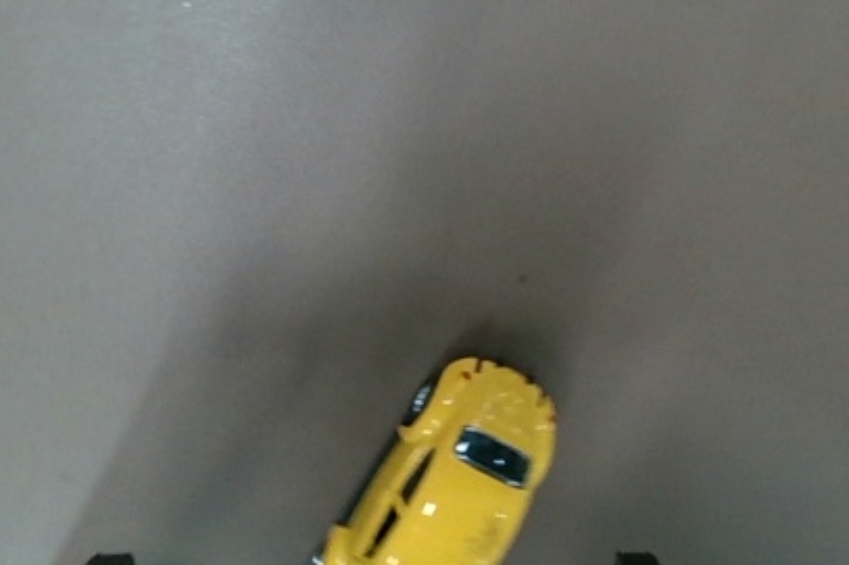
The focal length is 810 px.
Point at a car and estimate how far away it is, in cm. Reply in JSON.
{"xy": [439, 503], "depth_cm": 22.9}
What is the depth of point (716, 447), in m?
0.276
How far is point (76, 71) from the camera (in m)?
0.226
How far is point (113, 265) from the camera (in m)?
0.240
